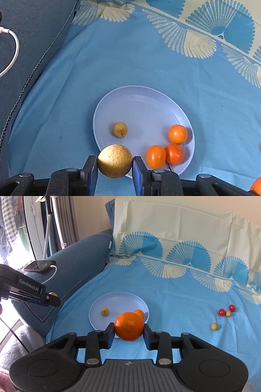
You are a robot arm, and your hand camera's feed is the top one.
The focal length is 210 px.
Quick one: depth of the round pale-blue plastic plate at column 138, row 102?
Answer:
41.1 cm.
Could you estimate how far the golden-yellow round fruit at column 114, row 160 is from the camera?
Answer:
13.1 cm.
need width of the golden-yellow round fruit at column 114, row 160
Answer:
2.2 cm.
